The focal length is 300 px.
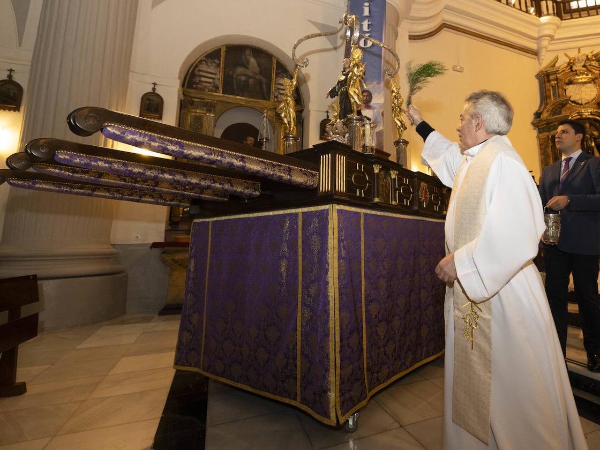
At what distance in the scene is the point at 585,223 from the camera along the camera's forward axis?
2217mm

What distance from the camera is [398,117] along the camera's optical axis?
271 cm

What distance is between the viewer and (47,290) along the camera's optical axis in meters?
3.54

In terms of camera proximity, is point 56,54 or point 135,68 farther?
point 135,68

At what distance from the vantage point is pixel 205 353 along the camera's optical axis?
2215 millimetres

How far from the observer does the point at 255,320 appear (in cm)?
193

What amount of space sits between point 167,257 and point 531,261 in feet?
15.0

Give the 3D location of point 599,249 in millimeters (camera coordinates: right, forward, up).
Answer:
(2134, 2183, -173)

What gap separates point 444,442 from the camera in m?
1.35

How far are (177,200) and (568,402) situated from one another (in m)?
2.56

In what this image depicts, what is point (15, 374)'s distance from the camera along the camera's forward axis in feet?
6.67

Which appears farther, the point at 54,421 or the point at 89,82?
the point at 89,82

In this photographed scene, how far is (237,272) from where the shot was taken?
209cm

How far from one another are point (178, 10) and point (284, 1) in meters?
2.31

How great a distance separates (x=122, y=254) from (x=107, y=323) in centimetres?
128

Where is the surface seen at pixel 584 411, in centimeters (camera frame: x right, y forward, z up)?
(180, 194, -118)

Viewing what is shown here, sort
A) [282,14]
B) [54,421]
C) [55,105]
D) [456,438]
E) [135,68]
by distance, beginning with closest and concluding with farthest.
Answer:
[456,438], [54,421], [55,105], [135,68], [282,14]

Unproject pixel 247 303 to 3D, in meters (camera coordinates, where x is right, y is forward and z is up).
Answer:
(-0.35, 1.99, -0.52)

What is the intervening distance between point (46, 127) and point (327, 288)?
4.44 m

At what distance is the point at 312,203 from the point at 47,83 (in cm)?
450

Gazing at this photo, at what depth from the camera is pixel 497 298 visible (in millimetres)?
1275

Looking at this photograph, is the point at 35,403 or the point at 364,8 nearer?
the point at 35,403

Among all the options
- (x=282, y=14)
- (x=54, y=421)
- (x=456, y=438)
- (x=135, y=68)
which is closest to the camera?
(x=456, y=438)
